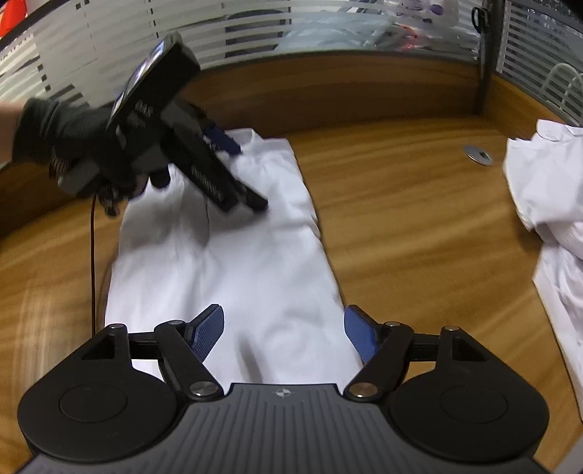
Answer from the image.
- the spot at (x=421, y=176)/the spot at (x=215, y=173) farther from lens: spot at (x=421, y=176)
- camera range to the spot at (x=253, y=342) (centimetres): 19.9
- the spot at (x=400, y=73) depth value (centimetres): 38.3
